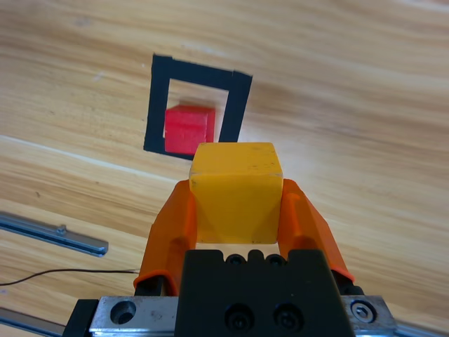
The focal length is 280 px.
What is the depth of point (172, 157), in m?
0.312
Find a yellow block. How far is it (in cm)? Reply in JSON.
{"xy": [236, 177], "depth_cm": 12.3}
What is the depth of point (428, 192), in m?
0.283
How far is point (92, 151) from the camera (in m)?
0.324
